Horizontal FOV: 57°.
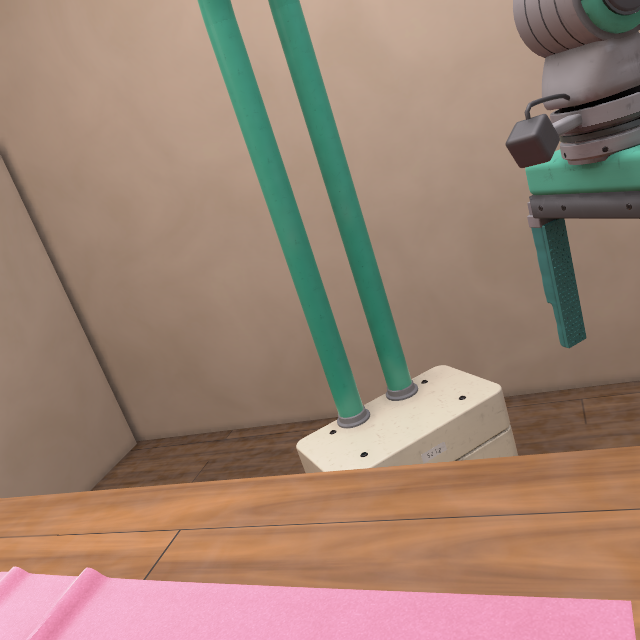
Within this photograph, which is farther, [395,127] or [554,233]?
[395,127]

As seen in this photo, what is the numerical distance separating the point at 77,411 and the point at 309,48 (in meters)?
1.82

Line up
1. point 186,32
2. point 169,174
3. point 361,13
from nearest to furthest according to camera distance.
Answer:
point 361,13 → point 186,32 → point 169,174

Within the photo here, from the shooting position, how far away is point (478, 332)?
79.17 inches

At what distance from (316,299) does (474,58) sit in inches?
36.89

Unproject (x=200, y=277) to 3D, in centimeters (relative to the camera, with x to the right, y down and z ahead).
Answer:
(-45.6, -16.2, 226.0)

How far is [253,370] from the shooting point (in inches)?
92.83

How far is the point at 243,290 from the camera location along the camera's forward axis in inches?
87.62

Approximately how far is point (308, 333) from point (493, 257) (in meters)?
0.72

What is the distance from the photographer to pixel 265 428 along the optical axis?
95.73 inches

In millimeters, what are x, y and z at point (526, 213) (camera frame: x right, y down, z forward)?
(632, -326, 1813)

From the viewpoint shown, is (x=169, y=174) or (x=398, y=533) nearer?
(x=398, y=533)

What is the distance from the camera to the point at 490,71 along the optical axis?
169.1 centimetres

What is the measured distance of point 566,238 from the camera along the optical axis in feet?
1.73

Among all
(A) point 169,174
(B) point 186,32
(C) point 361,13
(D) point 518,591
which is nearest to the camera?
(D) point 518,591

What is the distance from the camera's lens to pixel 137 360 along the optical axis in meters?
2.52

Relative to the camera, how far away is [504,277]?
1911 mm

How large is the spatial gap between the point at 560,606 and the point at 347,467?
2.744 feet

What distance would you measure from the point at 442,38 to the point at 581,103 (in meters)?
1.46

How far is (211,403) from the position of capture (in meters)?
2.49

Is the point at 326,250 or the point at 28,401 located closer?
the point at 326,250

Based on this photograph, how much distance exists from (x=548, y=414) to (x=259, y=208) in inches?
46.58

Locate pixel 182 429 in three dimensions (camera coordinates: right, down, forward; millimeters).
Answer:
(-603, 480, 2600)
